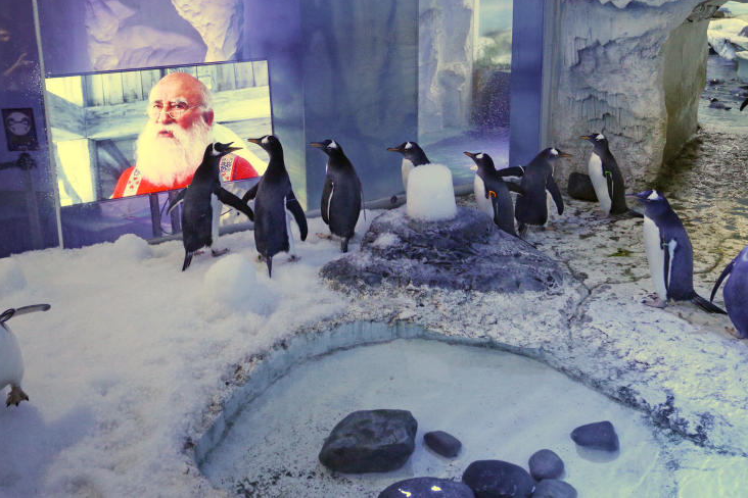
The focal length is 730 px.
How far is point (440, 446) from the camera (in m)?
2.813
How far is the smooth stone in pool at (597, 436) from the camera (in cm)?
282.4
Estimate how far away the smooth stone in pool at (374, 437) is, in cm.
273.0
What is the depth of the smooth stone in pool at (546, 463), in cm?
268.9
